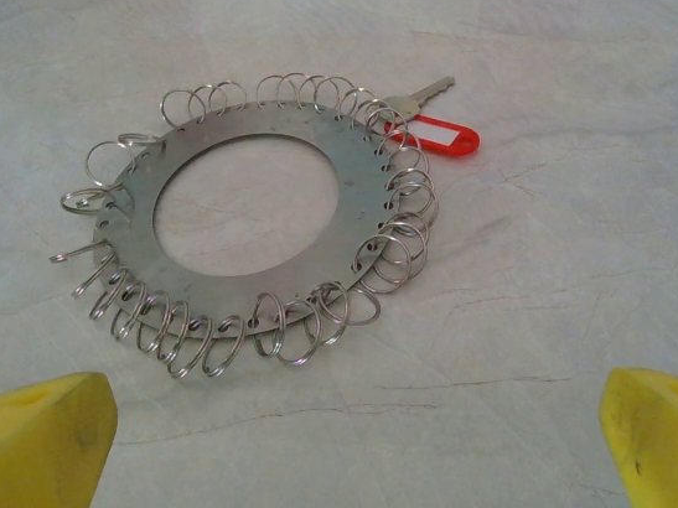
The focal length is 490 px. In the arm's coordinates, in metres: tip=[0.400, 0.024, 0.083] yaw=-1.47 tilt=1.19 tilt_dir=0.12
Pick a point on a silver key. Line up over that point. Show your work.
Silver key: at (408, 105)
Going straight down, the gripper lands at: (372, 487)
Gap right in the picture ~ 0.025 m
Gap up in the picture ~ 0.181 m
Picture right, in the arm's axes = (cos(yaw), sin(yaw)) = (cos(-1.47), sin(-1.47)) = (0.101, -0.995)
Picture up, in the arm's axes = (-sin(yaw), cos(yaw)) = (0.995, 0.101)
Move = gap right * picture right + gap up * picture up = 0.025 * (0.101, -0.995) + 0.181 * (0.995, 0.101) = (0.183, -0.007) m
Target = tip + move = (0.400, 0.024) + (0.183, -0.007) = (0.583, 0.017) m
Length of the move = sqrt(0.183**2 + (-0.007)**2) = 0.183 m
Lined up before moving (within 0.02 m)? 0.183 >= 0.02, so no
